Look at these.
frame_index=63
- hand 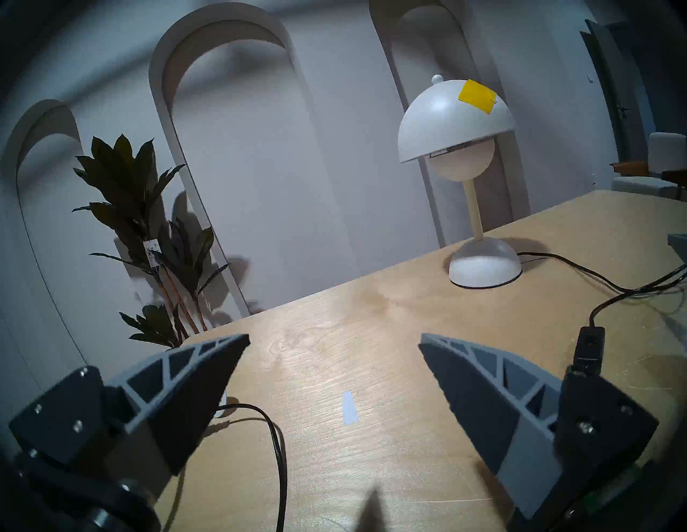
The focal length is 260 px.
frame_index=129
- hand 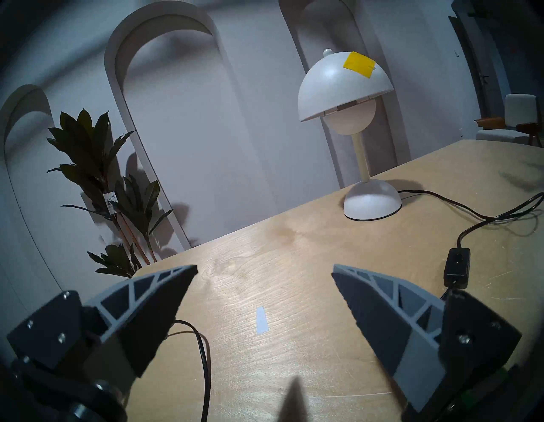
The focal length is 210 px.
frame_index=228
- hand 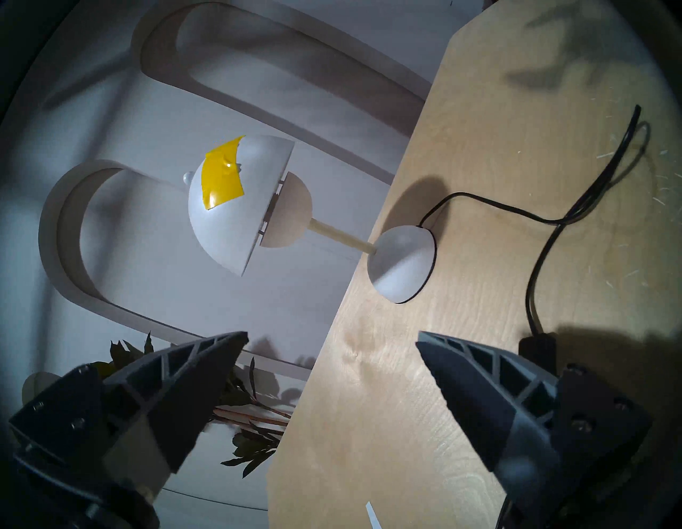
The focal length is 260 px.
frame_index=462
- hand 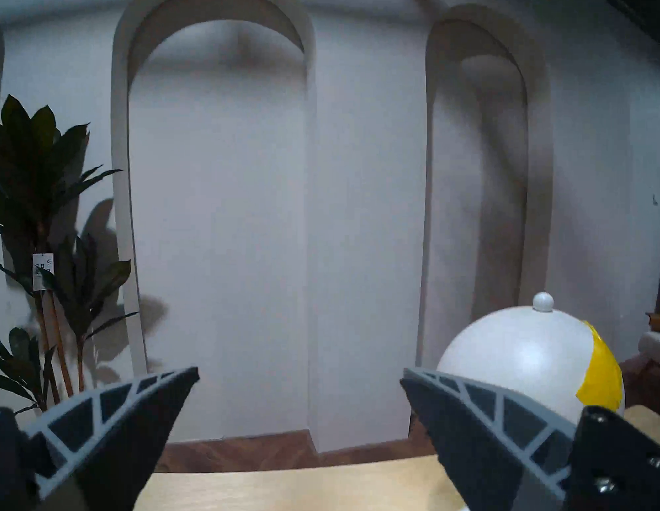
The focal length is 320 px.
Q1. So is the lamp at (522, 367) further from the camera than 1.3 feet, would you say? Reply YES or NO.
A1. NO

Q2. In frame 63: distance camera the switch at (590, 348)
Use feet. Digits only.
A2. 0.7

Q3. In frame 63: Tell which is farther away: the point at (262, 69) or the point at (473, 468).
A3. point at (262, 69)

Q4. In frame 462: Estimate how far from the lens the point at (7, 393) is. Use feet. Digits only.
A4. 3.7

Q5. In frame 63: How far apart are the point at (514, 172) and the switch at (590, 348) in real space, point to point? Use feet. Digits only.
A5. 7.5

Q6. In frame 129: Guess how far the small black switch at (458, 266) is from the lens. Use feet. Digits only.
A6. 0.7

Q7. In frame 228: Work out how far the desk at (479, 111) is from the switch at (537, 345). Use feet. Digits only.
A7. 1.2

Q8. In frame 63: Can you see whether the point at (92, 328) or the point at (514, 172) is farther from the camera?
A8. point at (514, 172)

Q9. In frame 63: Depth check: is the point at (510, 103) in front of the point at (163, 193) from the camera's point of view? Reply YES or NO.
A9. NO

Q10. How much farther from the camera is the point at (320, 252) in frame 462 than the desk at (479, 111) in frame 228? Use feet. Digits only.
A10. 4.0

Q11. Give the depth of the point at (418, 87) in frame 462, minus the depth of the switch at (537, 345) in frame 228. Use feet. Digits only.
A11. 4.7

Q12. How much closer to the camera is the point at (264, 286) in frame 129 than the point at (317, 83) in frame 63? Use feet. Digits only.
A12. 3.8

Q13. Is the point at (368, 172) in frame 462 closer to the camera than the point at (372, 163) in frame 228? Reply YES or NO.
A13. YES

